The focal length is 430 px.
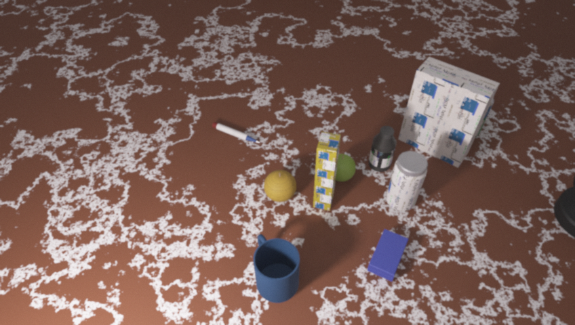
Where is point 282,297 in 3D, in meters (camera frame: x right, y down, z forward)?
(-0.009, 0.246, 0.780)

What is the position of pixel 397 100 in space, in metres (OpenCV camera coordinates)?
(0.301, -0.169, 1.170)

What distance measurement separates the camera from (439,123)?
0.962 m

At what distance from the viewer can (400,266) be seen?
84.2cm

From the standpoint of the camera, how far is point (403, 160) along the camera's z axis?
851 mm

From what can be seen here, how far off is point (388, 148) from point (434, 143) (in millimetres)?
139

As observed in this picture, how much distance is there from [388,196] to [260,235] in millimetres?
304

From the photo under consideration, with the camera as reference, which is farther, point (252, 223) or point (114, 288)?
point (252, 223)

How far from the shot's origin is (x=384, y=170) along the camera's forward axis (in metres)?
0.999

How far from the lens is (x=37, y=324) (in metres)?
0.771

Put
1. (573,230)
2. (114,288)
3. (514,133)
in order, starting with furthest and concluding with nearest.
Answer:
(514,133) > (573,230) > (114,288)

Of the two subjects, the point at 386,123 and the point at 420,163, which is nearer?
the point at 420,163

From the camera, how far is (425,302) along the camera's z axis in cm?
79.3

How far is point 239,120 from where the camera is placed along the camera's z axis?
1123 mm

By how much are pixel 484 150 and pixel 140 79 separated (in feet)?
3.119

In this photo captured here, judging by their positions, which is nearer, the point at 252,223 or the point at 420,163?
the point at 420,163

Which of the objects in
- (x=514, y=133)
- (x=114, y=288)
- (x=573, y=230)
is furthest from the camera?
(x=514, y=133)

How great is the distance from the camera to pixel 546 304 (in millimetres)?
789

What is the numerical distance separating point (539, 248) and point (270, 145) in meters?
0.622

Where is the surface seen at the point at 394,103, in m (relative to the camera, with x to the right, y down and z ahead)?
(0.289, -0.159, 1.161)

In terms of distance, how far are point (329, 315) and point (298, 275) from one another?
94mm

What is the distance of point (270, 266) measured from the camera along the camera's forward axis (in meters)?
0.839

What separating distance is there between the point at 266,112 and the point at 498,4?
0.970 meters
